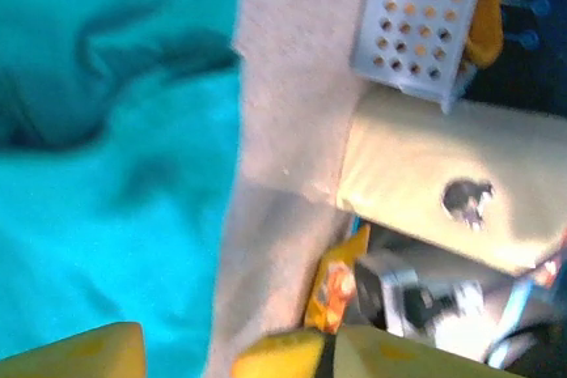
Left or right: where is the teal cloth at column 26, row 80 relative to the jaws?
Left.
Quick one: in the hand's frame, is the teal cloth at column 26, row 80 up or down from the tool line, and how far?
Up 2.9cm.
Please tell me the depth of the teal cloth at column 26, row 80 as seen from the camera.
14.1cm.
